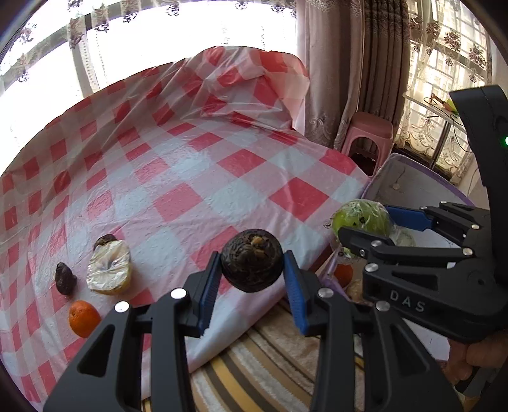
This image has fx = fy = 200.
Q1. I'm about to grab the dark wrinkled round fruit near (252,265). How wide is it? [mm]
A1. Something like 39 millimetres.

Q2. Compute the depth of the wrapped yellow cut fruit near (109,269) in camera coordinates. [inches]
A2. Approximately 5.8 inches.

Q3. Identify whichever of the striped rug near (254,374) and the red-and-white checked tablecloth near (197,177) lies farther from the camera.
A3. The red-and-white checked tablecloth is deeper.

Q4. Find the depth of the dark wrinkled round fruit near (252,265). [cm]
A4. 10.5 centimetres, roughly.

